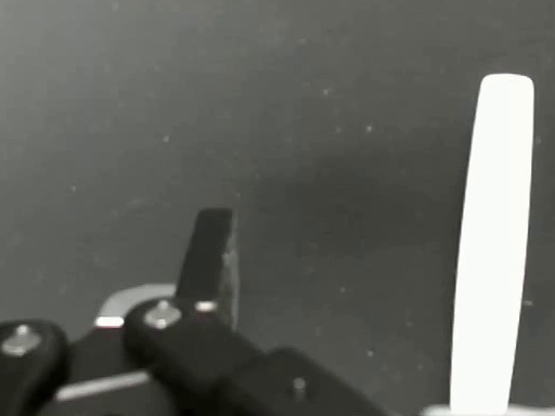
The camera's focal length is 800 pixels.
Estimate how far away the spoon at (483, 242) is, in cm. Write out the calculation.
Physical size ≈ 1.4 cm
Edges: (459, 241), (527, 246)
Size in the image = √((527 - 459)² + (246 - 241)²) = 68 px
Depth = focal length · physical size / size in the image = 800 · 1.4 / 68 = 16.5 cm
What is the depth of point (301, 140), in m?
0.169
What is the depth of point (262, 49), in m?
0.163
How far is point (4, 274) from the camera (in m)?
0.190
